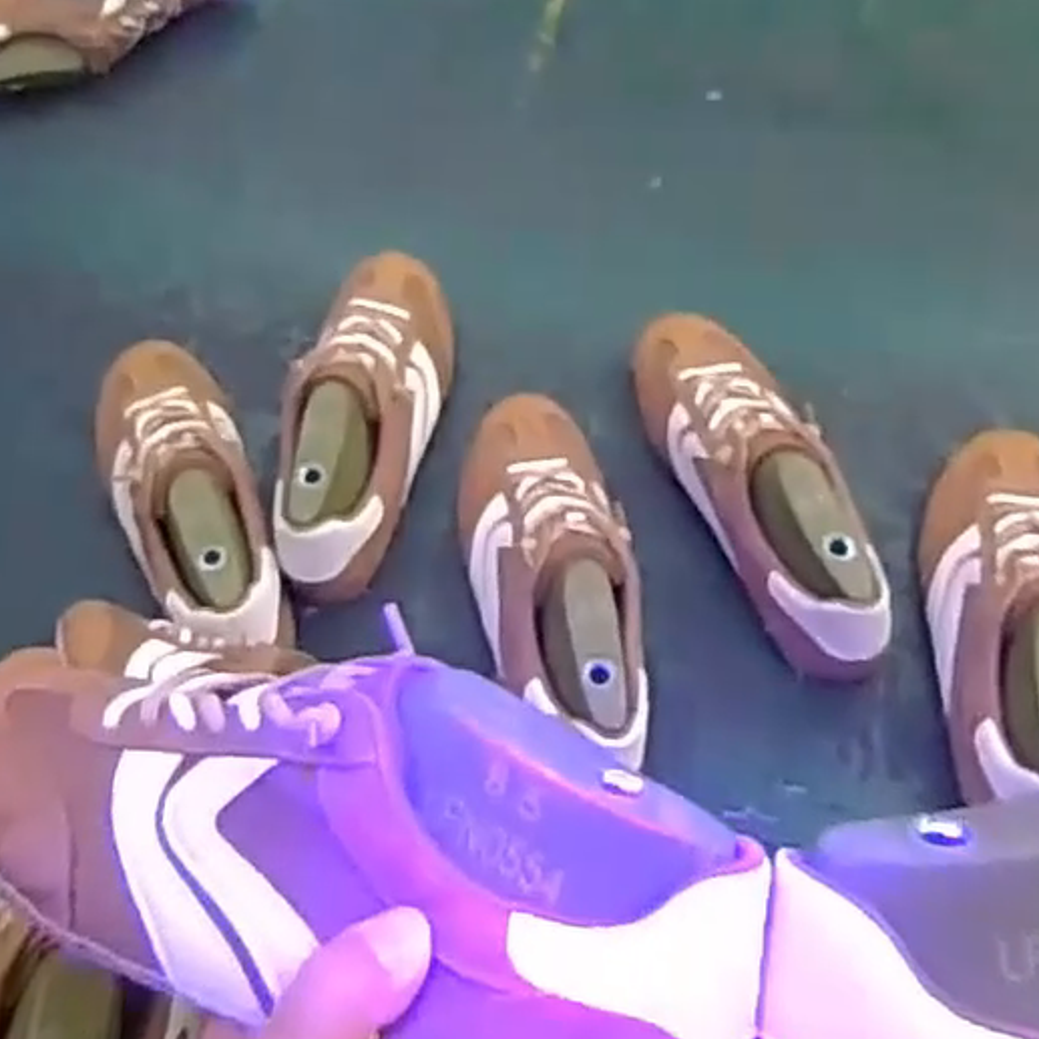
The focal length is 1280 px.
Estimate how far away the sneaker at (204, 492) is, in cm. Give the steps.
Edges: (136, 342), (249, 645)
Physical size across the view ≈ 19.8 cm
Size in pixels = √((249 - 136)² + (645 - 342)²) = 323 px
Distance = focal length × physical size / size in pixels = 1280 × 19.8 / 323 = 78.5 cm
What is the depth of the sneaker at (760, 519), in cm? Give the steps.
Edges: (656, 317), (874, 669)
Physical size across the view ≈ 25.1 cm
Size in pixels = √((874 - 656)² + (669 - 317)²) = 414 px
Distance = focal length × physical size / size in pixels = 1280 × 25.1 / 414 = 77.6 cm
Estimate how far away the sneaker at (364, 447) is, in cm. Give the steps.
Edges: (417, 258), (292, 585)
Physical size across the view ≈ 22.4 cm
Size in pixels = √((417 - 292)² + (585 - 258)²) = 350 px
Distance = focal length × physical size / size in pixels = 1280 × 22.4 / 350 = 81.9 cm
